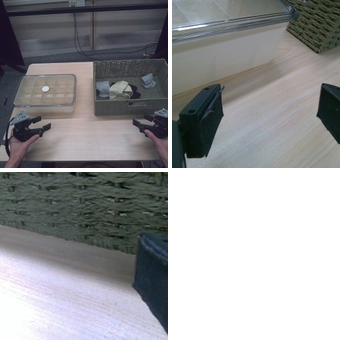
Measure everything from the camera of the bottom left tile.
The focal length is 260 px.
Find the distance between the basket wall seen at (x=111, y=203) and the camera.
14.8 centimetres

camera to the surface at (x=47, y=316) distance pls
16.0 centimetres

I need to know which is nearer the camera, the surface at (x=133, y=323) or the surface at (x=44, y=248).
The surface at (x=133, y=323)

